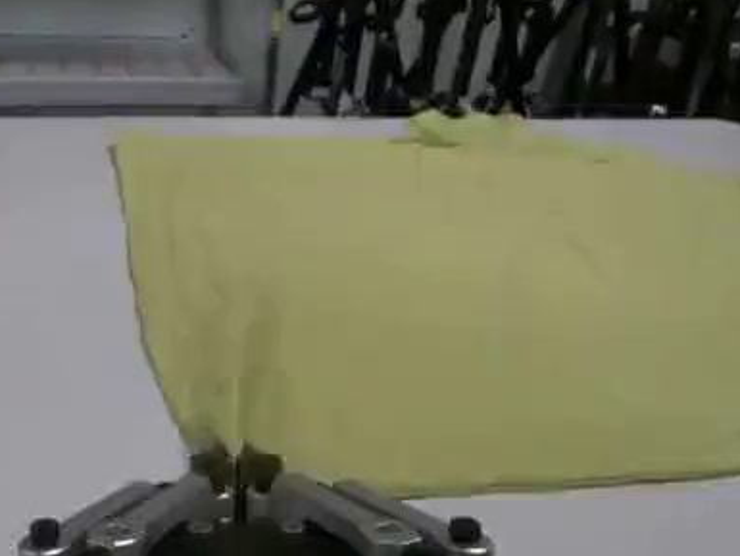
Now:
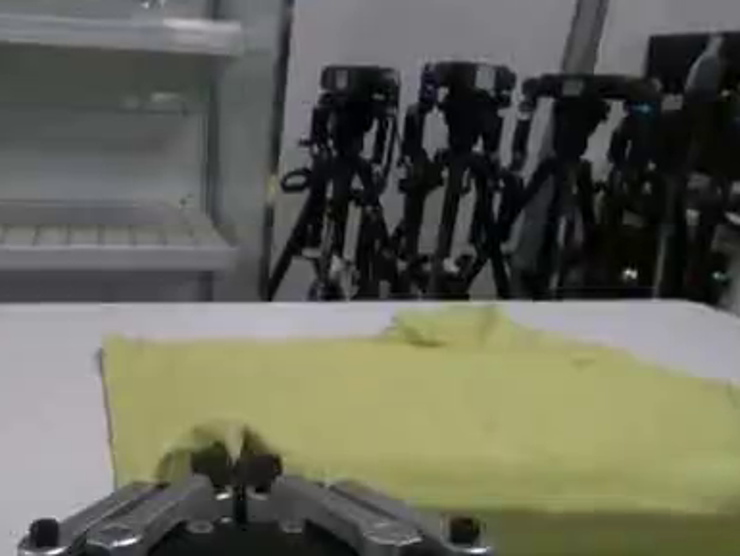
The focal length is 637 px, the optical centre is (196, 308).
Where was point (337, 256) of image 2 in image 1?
[347, 93]
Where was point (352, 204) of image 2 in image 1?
[365, 31]
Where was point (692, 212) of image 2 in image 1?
[737, 44]
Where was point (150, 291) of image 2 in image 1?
hidden
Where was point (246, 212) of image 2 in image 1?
[251, 46]
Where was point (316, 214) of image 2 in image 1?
[326, 48]
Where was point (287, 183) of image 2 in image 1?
[296, 14]
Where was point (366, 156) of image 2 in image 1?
out of view
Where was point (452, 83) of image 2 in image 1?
out of view
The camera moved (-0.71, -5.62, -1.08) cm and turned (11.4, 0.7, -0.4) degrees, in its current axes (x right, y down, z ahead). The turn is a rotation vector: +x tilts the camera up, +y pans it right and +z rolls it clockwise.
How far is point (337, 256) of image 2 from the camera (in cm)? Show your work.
In image 1: (347, 93)
Lens distortion: small
Corrected for the turn = (347, 93) rotated by (-11.4, -0.7, 0.4) degrees = (333, 228)
Disparity in y = 228 - 256 = -28 px
Pixels from centre = 228 - 308 = -80 px
Depth = (focal length · move down - pixels from centre · move ahead) / disparity = (637 · (-5.62) - (-80) · (-1.08)) / (-28) = (-3579.94 - 86.4) / (-28) = -3666.34 / (-28) = 130.9 cm
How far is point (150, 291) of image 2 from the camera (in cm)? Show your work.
In image 1: hidden, so can't triangulate
Depth by eye ≈ 144.2 cm
